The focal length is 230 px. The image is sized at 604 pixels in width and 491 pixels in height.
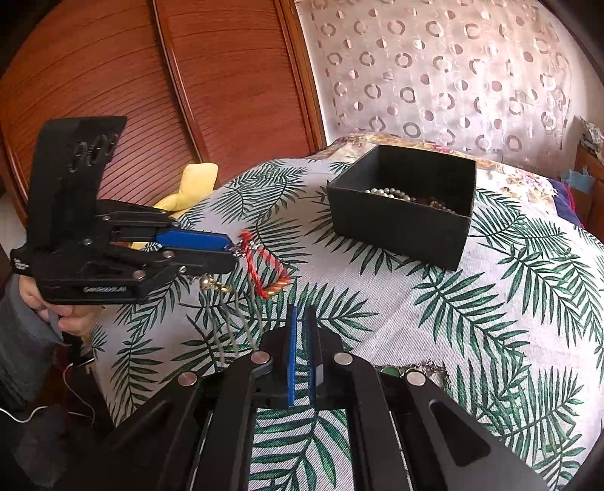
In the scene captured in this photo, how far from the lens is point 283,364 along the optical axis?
7.7cm

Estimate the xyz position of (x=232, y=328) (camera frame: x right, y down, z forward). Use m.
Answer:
(-0.056, 0.060, 0.178)

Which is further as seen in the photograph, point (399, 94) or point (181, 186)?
point (399, 94)

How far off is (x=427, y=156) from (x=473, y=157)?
3.762 ft

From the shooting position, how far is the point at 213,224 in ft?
1.038

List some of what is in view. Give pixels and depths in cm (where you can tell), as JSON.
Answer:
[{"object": "yellow cushion", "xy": [189, 189], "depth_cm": 57.8}, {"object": "green-stone chain", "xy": [390, 371]}, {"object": "wooden wardrobe", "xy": [189, 94], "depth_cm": 65.8}]

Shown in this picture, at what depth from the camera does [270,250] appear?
0.793ft

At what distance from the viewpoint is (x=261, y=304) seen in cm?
19.0

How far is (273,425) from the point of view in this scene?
0.375 ft

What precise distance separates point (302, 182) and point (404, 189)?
158 mm

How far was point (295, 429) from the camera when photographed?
0.111m

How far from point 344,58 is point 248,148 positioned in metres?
1.477

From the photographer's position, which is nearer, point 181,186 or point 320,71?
point 181,186

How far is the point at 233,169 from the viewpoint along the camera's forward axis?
0.958 meters

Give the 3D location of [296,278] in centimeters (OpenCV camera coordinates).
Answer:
(-0.4, 2.1, 20.3)

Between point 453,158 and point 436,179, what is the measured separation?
0.112 ft

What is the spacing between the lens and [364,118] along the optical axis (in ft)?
6.001

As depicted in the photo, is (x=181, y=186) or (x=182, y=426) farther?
(x=181, y=186)
